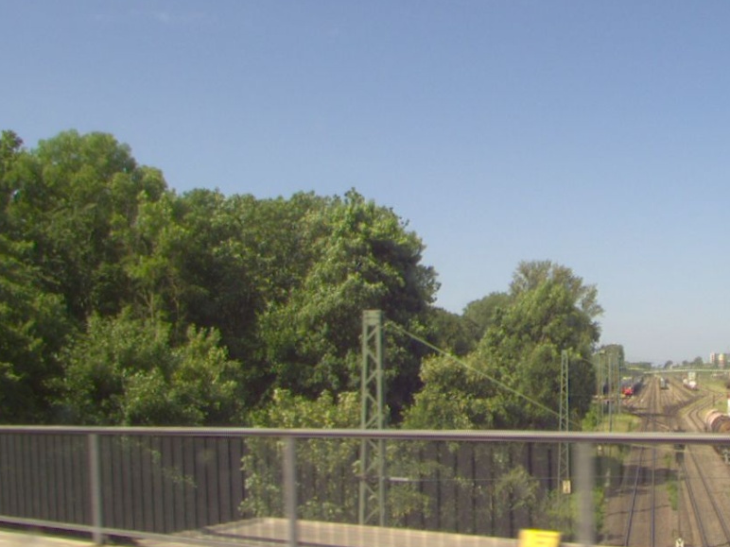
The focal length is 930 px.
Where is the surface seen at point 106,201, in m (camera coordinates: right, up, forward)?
(-14.83, 3.81, 57.85)

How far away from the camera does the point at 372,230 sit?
205 feet

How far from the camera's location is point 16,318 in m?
41.8

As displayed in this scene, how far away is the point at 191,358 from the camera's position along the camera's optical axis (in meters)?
46.1

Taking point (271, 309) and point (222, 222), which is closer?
point (271, 309)

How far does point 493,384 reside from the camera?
4392 centimetres

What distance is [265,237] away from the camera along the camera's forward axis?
244 feet

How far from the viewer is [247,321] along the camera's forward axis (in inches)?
2620

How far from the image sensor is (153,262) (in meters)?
53.8

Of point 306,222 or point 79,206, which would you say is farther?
point 306,222

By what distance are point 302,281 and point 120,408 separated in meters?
32.7

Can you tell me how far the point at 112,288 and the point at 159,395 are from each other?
22085 mm

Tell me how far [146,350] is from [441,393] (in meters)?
13.3

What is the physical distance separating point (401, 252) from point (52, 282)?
2205 centimetres

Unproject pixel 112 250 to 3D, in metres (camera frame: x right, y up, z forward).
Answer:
(-15.48, 1.17, 61.32)

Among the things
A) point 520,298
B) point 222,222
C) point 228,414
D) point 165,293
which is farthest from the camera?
point 520,298

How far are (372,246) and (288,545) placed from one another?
183ft

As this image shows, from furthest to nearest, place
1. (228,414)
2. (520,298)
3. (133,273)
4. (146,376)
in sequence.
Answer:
(520,298), (133,273), (228,414), (146,376)

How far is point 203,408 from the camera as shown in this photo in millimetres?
43828

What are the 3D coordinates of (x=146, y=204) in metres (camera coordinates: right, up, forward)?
(-12.12, 3.56, 55.62)

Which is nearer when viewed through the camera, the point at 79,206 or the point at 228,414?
the point at 228,414

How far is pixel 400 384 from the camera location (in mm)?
67235

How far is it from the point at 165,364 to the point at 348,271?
831 inches
